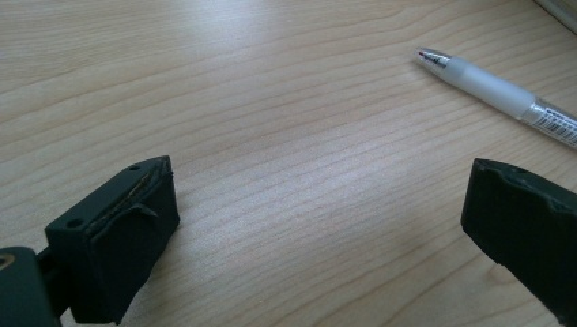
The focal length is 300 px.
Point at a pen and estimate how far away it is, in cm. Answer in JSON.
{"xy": [508, 97], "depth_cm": 12.9}
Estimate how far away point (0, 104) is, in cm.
10.8
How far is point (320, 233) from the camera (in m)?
0.10
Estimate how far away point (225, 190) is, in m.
0.10
